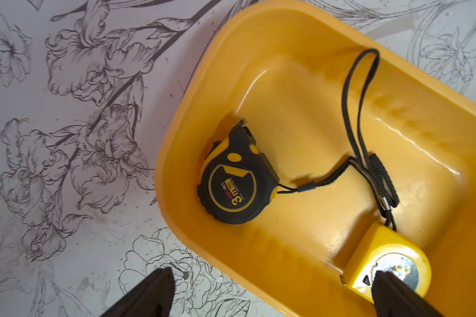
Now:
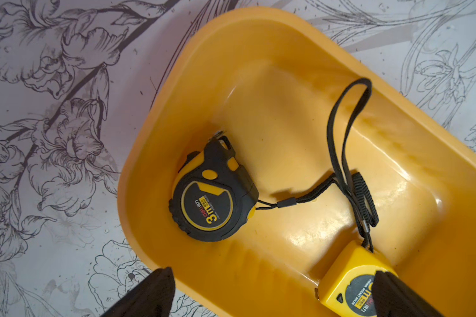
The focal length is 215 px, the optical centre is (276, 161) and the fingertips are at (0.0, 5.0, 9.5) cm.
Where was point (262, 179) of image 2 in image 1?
[282, 166]
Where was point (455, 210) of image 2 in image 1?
out of view
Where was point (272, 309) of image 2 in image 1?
[299, 292]
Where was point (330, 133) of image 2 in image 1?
[344, 109]
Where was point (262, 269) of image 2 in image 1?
[285, 256]
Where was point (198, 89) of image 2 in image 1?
[224, 80]
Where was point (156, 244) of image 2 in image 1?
[190, 227]
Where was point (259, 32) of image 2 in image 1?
[275, 25]
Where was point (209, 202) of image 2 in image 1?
[234, 184]
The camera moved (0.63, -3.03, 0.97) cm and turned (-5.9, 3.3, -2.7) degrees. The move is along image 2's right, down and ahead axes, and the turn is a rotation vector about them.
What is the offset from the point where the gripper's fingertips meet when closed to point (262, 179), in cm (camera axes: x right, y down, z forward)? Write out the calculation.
Same point in image 1: (282, 166)
Lens distortion: small
Corrected for the turn = (282, 166) rotated by (5.9, -3.3, 2.7) degrees = (270, 144)
Shift in y = 144 - 179 = -35 px
Pixels from centre = 144 - 161 = -17 px
Depth = (focal length * move down - pixels from centre * move ahead) / shift = (215 * (-3.03) - (-17) * 0.97) / (-35) = (-651.45 - (-16.49)) / (-35) = -634.96 / (-35) = 18.1 cm
Right of the camera = (x - centre x) * depth / focal length = (262 - 276) * 18.1 / 215 = -1.2 cm
Down from the camera = (y - centre y) * depth / focal length = (179 - 161) * 18.1 / 215 = 1.5 cm
From the fingertips = (right, down, depth) - fingertips = (-1.2, 1.5, 18.1) - (0.0, 5.0, 9.5) = (-1.2, -3.5, 8.6) cm
Between the fingers? no
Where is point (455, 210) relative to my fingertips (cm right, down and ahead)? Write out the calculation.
Same point in image 1: out of view, so can't triangulate
Depth by eye: about 17.7 cm
Right of the camera = (x - centre x) * depth / focal length = (455 - 276) * 17.7 / 215 = 14.7 cm
Down from the camera = (y - centre y) * depth / focal length = (210 - 161) * 17.7 / 215 = 4.0 cm
From the fingertips = (right, down, depth) - fingertips = (14.7, 4.0, 17.7) - (0.0, 5.0, 9.5) = (14.7, -1.0, 8.2) cm
Between the fingers? no
